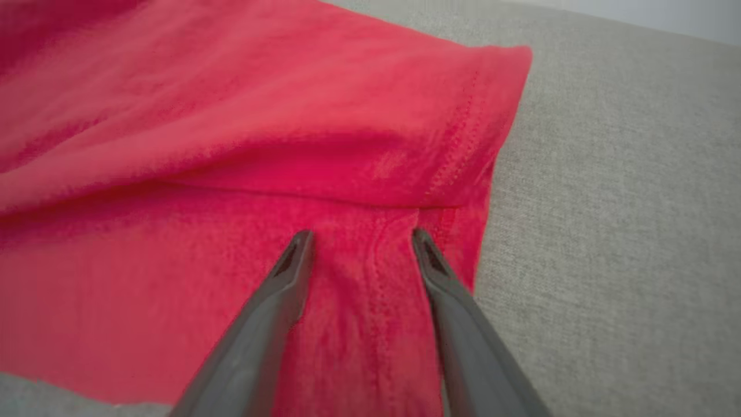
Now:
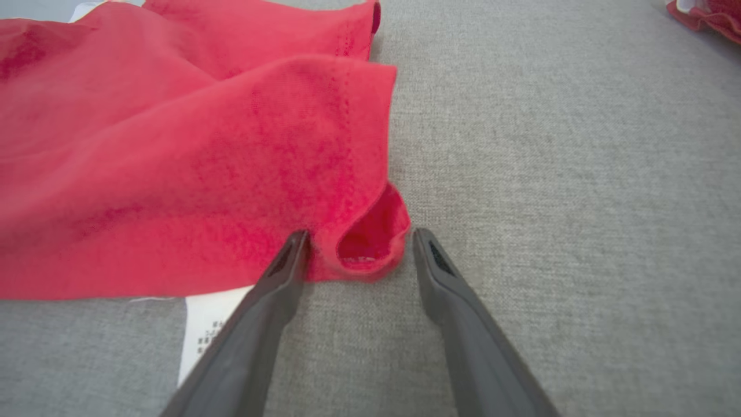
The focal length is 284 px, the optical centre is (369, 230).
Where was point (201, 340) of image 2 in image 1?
out of view
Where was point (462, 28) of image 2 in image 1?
[624, 135]
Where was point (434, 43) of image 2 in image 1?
[589, 158]
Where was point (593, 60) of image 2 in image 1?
out of view
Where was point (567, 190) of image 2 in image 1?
out of view
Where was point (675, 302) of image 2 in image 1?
out of view
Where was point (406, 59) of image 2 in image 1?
[552, 182]
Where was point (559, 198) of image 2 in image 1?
out of view
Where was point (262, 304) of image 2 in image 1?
on the gripper
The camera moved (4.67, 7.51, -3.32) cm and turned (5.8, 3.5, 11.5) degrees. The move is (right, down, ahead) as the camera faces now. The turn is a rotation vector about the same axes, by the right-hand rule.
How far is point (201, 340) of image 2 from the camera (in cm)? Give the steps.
Match in image 1: out of view, so can't triangulate
Estimated depth ≈ 9.3 cm
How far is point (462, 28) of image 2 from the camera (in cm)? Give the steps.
Match in image 1: (624, 135)
Lens distortion: too large to triangulate
Estimated depth ≈ 18.0 cm
